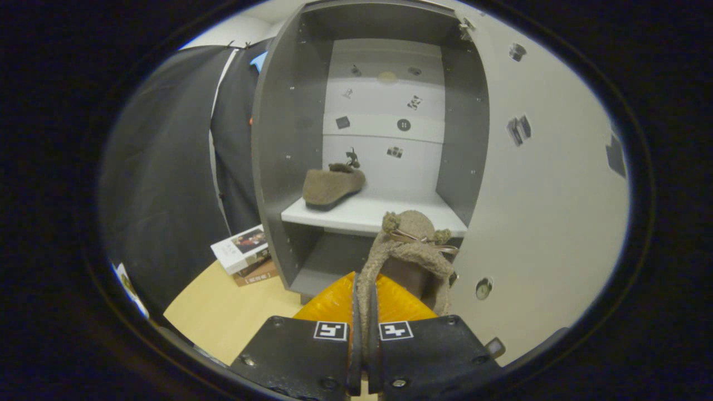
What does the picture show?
A gripper holds a brown fuzzy item with strap-like parts in front of an open grey cabinet, where a similar brown item sits on a white shelf.
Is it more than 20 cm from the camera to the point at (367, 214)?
yes
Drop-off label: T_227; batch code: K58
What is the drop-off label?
T_227
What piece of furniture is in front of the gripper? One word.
Cabinet
